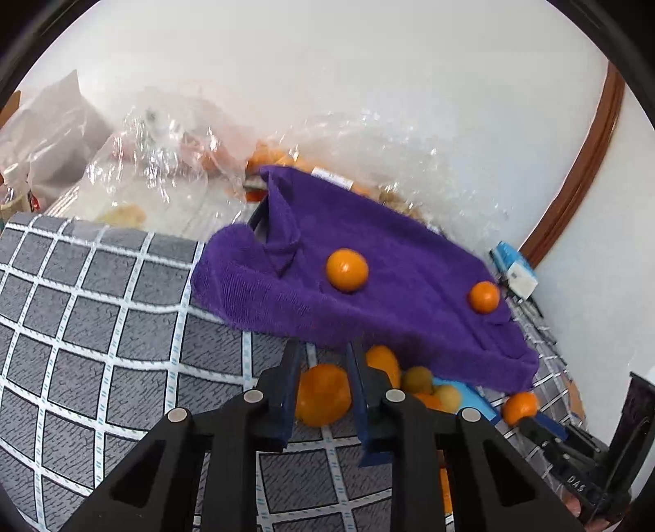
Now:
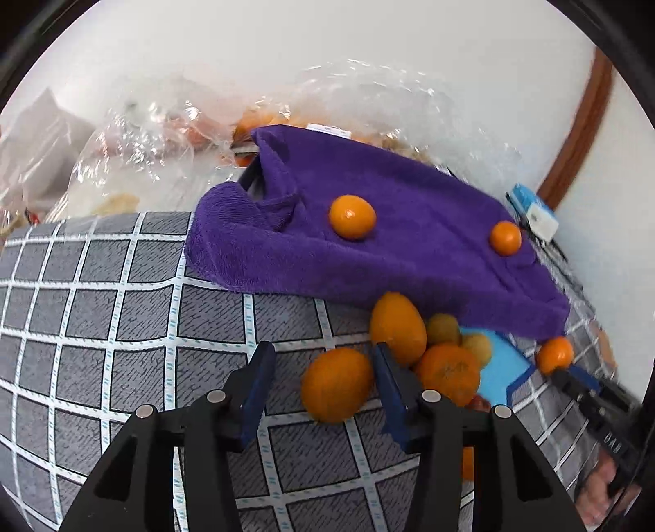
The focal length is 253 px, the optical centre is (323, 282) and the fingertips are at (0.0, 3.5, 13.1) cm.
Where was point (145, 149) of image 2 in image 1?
[159, 166]
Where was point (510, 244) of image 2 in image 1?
[487, 302]
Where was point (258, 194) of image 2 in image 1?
[263, 234]
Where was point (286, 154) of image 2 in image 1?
[291, 198]
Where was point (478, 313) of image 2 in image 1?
[451, 366]
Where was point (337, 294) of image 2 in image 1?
[328, 342]
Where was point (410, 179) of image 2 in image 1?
[402, 235]
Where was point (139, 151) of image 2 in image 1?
[154, 167]
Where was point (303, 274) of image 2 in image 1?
[301, 322]
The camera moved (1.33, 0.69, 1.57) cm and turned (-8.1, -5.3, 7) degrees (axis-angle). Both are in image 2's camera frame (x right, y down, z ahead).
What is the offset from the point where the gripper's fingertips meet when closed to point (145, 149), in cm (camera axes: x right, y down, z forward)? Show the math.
In image 1: (159, 166)
Lens distortion: too large to triangulate
Depth by eye ≈ 17.2 cm
Right of the camera ≈ -17.0 cm
Down from the camera ≈ -12.7 cm
From the fingertips = (right, down, depth) − fingertips = (-17.0, -12.7, 17.2) − (0.0, 3.5, 13.1) = (-17.0, -16.2, 4.1) cm
Would the fingertips close on that exact spot? no
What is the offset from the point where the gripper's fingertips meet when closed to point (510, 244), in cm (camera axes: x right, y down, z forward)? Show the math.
In image 1: (487, 302)
Lens distortion: too large to triangulate
Depth by eye ≈ 22.9 cm
Right of the camera ≈ 21.5 cm
Down from the camera ≈ -4.4 cm
From the fingertips = (right, down, depth) − fingertips = (21.5, -4.4, 22.9) − (0.0, 3.5, 13.1) = (21.5, -7.9, 9.8) cm
Would the fingertips close on that exact spot? no
